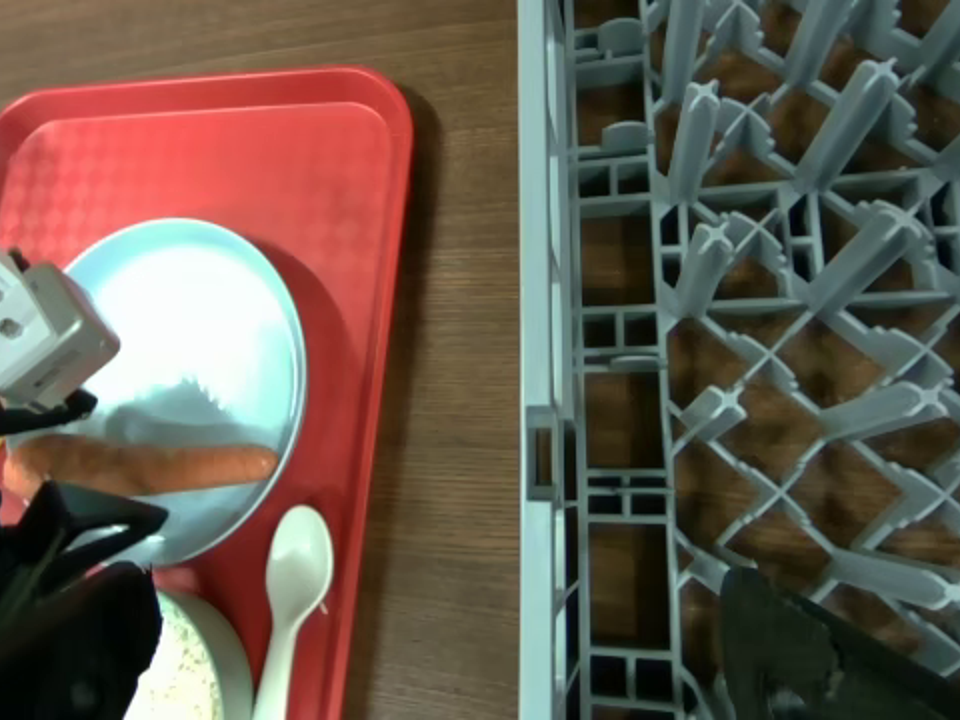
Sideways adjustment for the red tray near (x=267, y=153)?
left: 9.6 cm
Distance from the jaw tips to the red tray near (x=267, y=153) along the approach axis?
31.3 cm
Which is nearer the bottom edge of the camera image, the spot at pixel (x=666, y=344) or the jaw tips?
the jaw tips
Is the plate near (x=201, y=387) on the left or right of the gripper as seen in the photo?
left
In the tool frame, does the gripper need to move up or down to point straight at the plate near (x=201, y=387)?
down
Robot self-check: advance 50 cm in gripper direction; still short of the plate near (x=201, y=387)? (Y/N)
N
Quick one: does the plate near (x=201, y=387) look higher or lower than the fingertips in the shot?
higher
